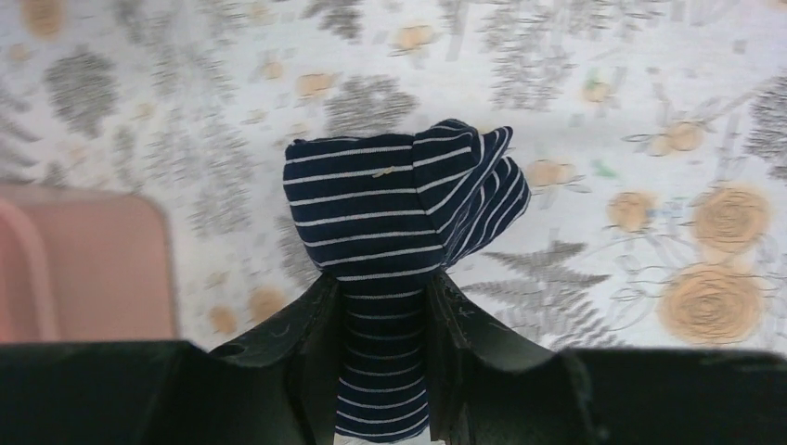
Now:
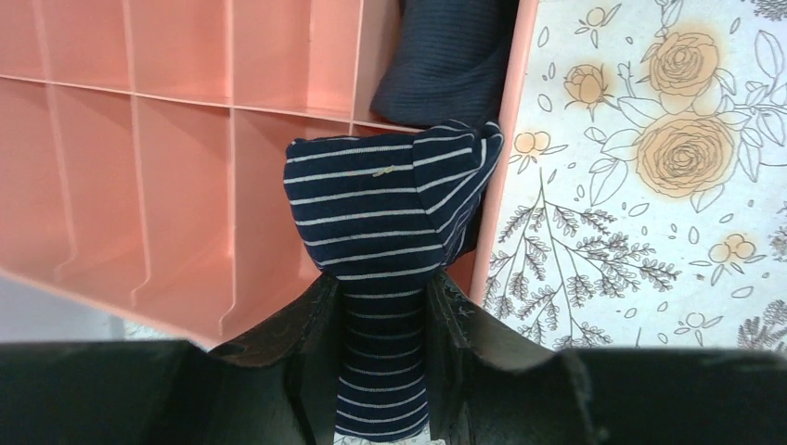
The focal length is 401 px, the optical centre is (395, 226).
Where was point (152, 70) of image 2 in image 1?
out of view
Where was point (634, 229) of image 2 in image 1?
hidden
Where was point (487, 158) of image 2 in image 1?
moved
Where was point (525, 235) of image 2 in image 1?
hidden
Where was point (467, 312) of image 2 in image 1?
on the gripper
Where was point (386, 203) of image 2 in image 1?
moved
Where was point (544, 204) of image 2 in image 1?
hidden
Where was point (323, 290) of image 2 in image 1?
on the gripper
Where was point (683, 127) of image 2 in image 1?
hidden
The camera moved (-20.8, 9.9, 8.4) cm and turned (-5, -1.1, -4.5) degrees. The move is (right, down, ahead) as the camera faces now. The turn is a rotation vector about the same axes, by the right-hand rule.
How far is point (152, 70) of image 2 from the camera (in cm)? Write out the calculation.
In image 1: out of view, so can't triangulate
Estimated depth ≈ 20.8 cm
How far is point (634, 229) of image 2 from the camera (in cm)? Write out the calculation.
In image 1: hidden, so can't triangulate
Estimated depth ≈ 20.0 cm
